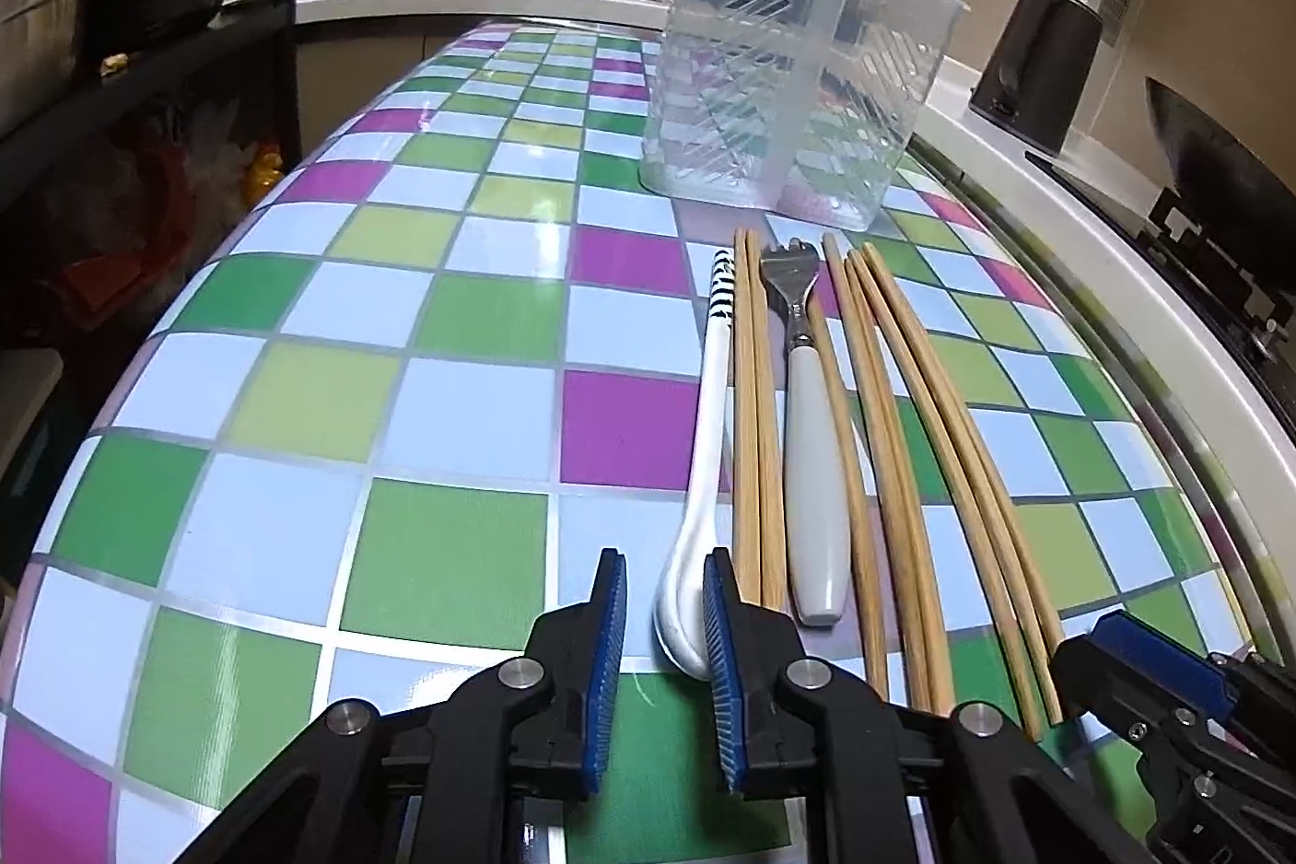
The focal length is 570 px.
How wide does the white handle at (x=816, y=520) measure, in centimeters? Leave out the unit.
1.7

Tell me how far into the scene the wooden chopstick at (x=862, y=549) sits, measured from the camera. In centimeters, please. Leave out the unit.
14.6

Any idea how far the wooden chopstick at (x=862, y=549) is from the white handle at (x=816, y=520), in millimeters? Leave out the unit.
17

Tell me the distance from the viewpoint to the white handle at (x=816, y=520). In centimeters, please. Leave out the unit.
14.4

